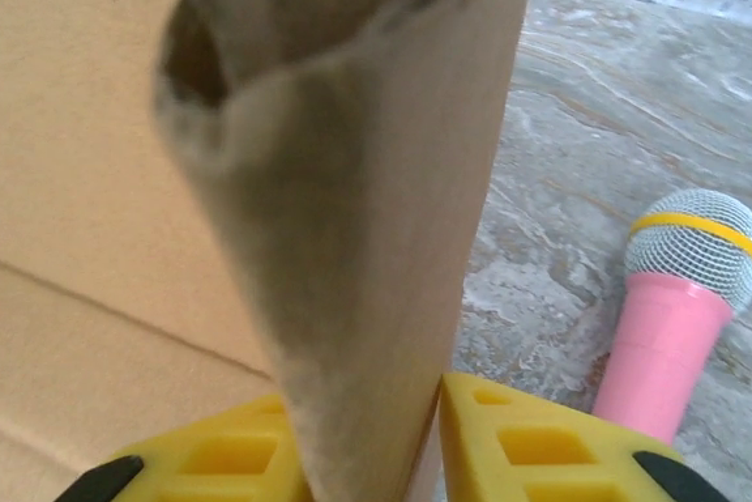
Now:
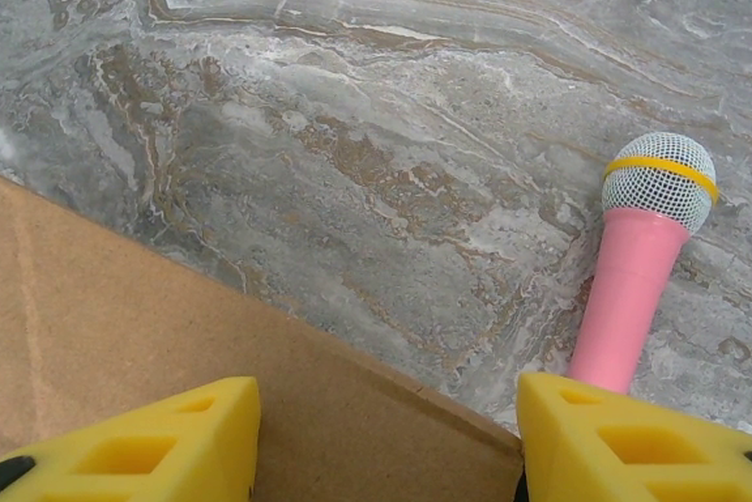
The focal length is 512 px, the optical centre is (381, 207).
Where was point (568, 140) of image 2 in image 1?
[589, 193]
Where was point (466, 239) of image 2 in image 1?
[461, 292]
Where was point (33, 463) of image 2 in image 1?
on the gripper
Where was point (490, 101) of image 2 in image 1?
[504, 141]
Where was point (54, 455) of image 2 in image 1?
on the gripper
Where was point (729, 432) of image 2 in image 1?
on the gripper
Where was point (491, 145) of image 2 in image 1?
[500, 189]
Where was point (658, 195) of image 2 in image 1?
[697, 260]
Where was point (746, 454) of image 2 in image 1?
on the gripper
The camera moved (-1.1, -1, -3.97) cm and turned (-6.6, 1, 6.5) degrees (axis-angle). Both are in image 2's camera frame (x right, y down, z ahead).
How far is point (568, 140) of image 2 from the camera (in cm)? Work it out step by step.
In image 1: (589, 193)
Lens distortion: small
Without the rotation = (589, 193) rotated by (6.6, -1, -6.5) degrees = (575, 111)
Parallax in y = 111 - 140 = -29 px
Pixels from centre = 111 - 207 = -96 px
Depth = (focal length × move down - pixels from centre × move ahead) / parallax = (512 × (-1) - (-96) × (-3.97)) / (-29) = (-512 - 381.12) / (-29) = -893.12 / (-29) = 30.8 cm
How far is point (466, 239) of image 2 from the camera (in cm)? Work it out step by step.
In image 1: (461, 292)
Lens distortion: small
Without the rotation = (461, 292) rotated by (6.6, -1, -6.5) degrees = (457, 223)
Parallax in y = 223 - 239 = -16 px
Pixels from centre = 223 - 207 = 16 px
Depth = (focal length × move down - pixels from centre × move ahead) / parallax = (512 × (-1) - 16 × (-3.97)) / (-16) = (-512 - (-63.52)) / (-16) = -448.48 / (-16) = 28.0 cm
